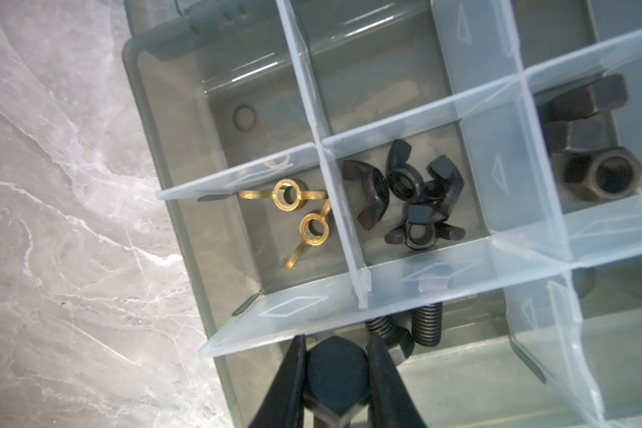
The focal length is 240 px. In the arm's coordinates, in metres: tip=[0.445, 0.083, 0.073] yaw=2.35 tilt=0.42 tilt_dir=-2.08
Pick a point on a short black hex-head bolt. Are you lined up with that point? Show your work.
Short black hex-head bolt: at (337, 374)
Where the gripper would land: (340, 349)
Gap right in the image ≈ 0.001 m
Gap up in the image ≈ 0.004 m
Image right, in the arm's axes = (cos(yaw), sin(yaw)) = (cos(2.35), sin(2.35)) = (-0.703, 0.711)
Image up, in the arm's axes = (-sin(yaw), cos(yaw)) = (-0.711, -0.703)
Move = gap right * image right + gap up * image up = 0.001 * (-0.703, 0.711) + 0.004 * (-0.711, -0.703) = (-0.004, -0.002) m
Goal = tip + move = (0.445, 0.083) + (-0.004, -0.002) = (0.441, 0.081) m
Distance to move = sqrt((-0.004)^2 + (-0.002)^2) = 0.004 m
Lined up (within 0.02 m)? 0.004 < 0.02, so yes
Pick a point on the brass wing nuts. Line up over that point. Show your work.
Brass wing nuts: at (278, 203)
Where the gripper would land: (340, 349)
Gap right in the image ≈ -0.043 m
Gap up in the image ≈ 0.052 m
Image right, in the arm's axes = (cos(yaw), sin(yaw)) = (cos(2.35), sin(2.35)) = (-0.703, 0.711)
Image up, in the arm's axes = (-sin(yaw), cos(yaw)) = (-0.711, -0.703)
Move = gap right * image right + gap up * image up = -0.043 * (-0.703, 0.711) + 0.052 * (-0.711, -0.703) = (-0.007, -0.067) m
Goal = tip + move = (0.445, 0.083) + (-0.007, -0.067) = (0.438, 0.016) m
Distance to move = sqrt((-0.007)^2 + (-0.067)^2) = 0.067 m
Lined up already (within 0.02 m)? 0.067 >= 0.02, so no
